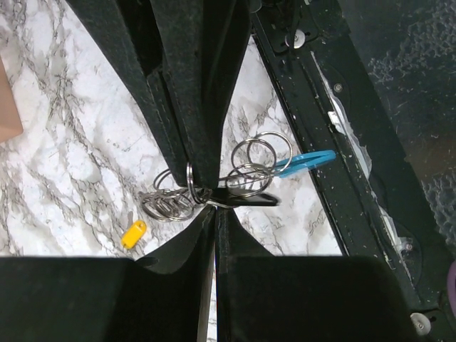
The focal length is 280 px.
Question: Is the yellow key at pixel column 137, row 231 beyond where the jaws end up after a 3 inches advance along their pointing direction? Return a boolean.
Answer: True

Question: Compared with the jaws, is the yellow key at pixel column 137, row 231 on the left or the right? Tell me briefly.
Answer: Left, I think.

